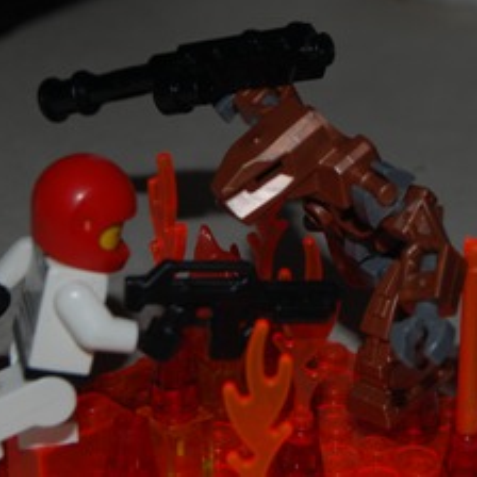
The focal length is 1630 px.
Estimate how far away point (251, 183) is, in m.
0.212
